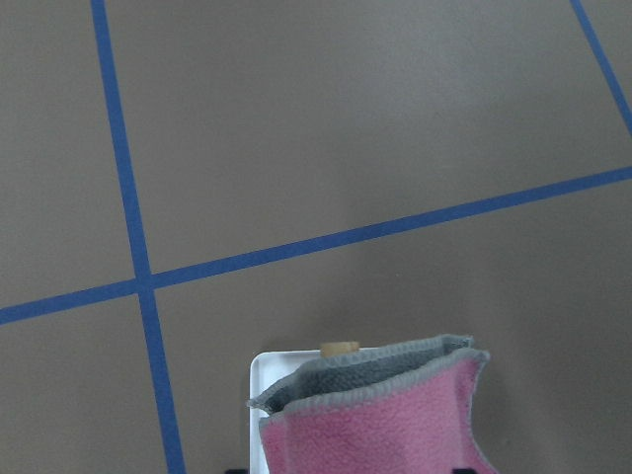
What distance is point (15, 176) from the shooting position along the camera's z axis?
1.018ft

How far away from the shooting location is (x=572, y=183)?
0.36 meters

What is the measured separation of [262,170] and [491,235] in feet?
0.57

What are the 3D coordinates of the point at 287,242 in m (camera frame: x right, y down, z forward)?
(-0.020, 0.002, 0.319)

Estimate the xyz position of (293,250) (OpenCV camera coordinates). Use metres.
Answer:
(-0.016, 0.007, 0.318)

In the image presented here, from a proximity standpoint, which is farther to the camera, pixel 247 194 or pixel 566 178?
pixel 566 178

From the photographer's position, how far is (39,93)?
0.33 m

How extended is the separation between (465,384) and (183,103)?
0.27 meters

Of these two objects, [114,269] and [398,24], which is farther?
[398,24]

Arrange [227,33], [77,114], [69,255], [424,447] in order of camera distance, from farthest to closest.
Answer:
[227,33], [77,114], [69,255], [424,447]

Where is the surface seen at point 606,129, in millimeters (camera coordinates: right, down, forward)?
(238, -90, 375)

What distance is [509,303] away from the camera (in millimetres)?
326

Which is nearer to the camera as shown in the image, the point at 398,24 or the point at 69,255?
the point at 69,255

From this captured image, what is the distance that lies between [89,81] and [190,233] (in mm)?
138

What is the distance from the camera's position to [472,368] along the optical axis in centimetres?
20.4

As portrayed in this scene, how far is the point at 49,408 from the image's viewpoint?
276 mm

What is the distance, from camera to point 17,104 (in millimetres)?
324

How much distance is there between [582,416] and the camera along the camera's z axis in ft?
1.02

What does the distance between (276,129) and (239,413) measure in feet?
0.65

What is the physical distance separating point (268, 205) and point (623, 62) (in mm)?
335

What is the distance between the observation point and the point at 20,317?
0.29m

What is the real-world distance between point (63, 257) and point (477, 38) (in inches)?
14.18

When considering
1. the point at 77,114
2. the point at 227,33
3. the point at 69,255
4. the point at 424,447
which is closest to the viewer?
the point at 424,447
